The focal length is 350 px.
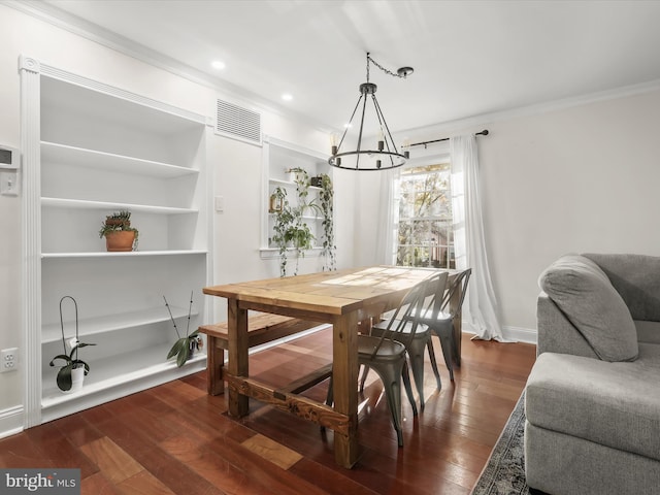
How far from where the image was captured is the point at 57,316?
2.59 metres

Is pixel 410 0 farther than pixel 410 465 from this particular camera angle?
Yes

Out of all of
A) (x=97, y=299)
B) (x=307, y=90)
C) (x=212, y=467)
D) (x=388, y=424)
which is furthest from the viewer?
(x=307, y=90)

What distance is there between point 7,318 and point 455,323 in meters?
3.29

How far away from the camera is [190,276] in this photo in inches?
127

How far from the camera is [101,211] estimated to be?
2863mm

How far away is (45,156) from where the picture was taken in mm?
2426

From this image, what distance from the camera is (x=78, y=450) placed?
1.85m

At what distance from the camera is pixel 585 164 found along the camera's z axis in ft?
11.6

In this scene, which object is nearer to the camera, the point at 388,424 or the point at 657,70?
the point at 388,424

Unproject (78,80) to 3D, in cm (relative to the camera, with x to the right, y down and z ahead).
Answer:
(-168, -111, 233)

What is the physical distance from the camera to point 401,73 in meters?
3.03

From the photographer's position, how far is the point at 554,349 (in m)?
1.80

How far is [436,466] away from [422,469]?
0.26ft

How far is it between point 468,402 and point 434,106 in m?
2.98

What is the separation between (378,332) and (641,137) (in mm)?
3190

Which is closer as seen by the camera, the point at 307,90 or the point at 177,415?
the point at 177,415

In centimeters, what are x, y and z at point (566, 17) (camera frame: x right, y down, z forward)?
(155, -151, 229)

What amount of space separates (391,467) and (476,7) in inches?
107

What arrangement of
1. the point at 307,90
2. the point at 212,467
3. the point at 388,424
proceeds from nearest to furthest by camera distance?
the point at 212,467 → the point at 388,424 → the point at 307,90

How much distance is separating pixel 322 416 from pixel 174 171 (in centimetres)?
235

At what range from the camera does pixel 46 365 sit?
255cm

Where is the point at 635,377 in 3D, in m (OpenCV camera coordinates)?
(1.27, 0.54, 1.45)
